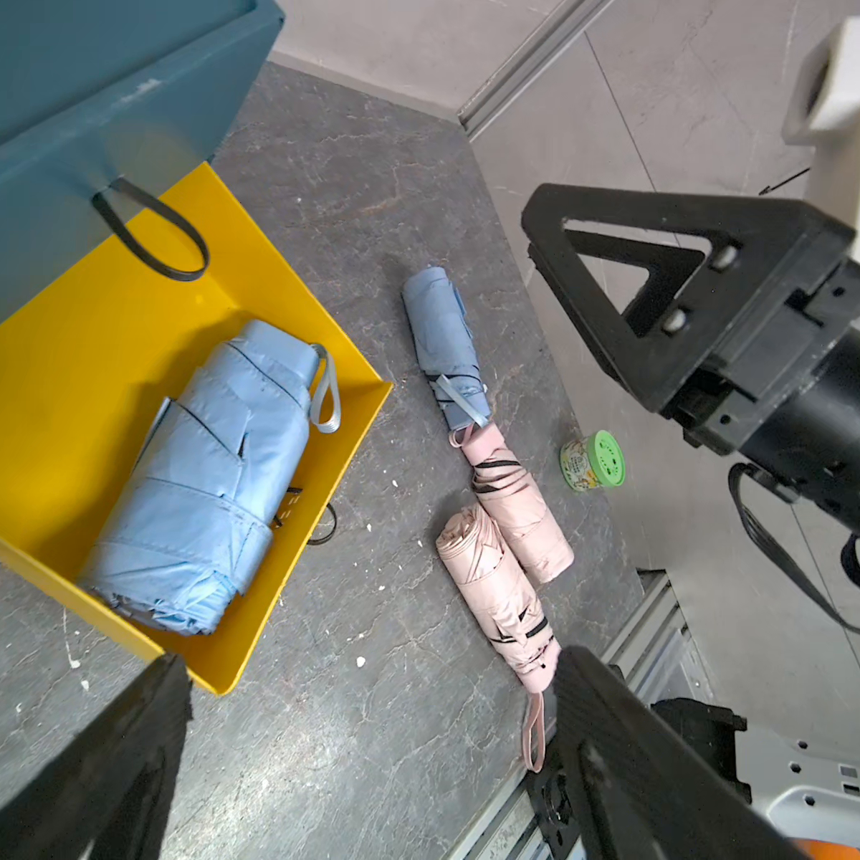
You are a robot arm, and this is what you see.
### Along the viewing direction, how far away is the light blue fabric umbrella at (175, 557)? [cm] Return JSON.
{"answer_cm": 21}

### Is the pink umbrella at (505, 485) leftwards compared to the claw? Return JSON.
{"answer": false}

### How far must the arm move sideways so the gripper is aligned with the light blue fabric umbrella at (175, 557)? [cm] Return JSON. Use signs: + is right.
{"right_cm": -9}

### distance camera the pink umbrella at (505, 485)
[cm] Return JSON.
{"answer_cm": 50}

